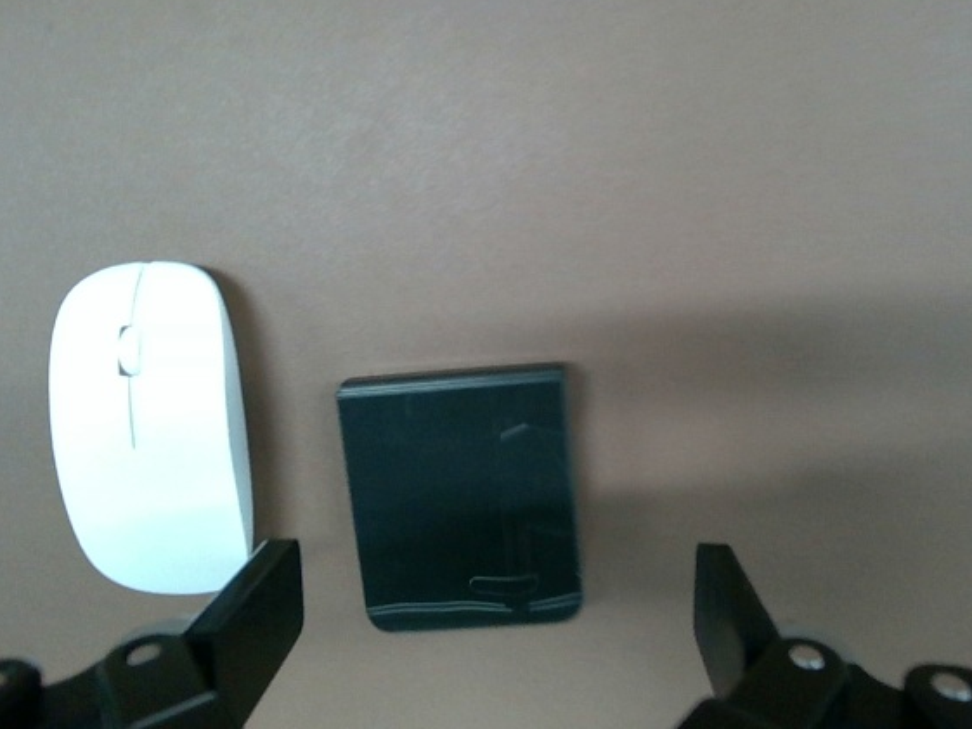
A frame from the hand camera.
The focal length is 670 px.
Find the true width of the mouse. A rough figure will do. 6 centimeters, roughly.
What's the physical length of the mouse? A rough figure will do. Maybe 11 centimeters.
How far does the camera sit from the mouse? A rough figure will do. I'd say 20 centimeters.
